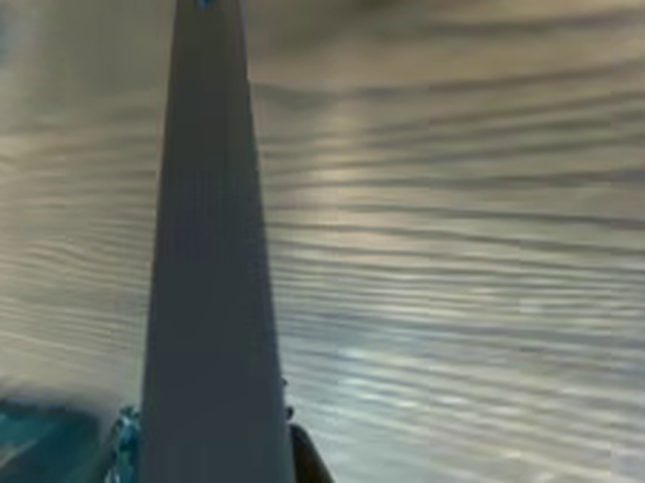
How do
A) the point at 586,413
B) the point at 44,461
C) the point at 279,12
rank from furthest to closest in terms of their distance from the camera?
1. the point at 279,12
2. the point at 586,413
3. the point at 44,461

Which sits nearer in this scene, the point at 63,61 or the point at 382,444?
the point at 382,444

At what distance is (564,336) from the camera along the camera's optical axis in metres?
0.209

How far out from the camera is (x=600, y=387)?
207mm

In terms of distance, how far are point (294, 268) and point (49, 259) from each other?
0.166m

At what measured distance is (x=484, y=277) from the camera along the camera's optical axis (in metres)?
0.220

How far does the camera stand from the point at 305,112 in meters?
0.245

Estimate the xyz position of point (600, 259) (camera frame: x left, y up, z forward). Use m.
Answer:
(-0.056, -0.003, 0.196)

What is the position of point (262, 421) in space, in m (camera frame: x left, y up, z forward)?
(0.005, -0.014, 0.077)

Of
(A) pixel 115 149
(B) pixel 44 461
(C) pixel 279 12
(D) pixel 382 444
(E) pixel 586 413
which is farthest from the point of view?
(A) pixel 115 149

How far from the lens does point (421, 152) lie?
220mm

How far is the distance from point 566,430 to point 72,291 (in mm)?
234

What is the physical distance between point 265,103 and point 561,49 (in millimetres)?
94

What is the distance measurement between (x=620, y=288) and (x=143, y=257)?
187 mm

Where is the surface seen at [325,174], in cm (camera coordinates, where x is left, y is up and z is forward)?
(0.0, 1.8, 24.7)

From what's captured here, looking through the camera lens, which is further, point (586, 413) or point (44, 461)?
point (586, 413)

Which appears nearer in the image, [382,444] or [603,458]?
[603,458]

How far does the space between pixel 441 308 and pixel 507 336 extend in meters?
0.019

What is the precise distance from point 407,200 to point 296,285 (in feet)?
0.185

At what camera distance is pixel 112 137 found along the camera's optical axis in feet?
1.062

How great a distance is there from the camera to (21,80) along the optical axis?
0.361 m

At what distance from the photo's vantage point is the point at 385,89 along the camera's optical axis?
8.73 inches

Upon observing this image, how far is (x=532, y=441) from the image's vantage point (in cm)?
22.6
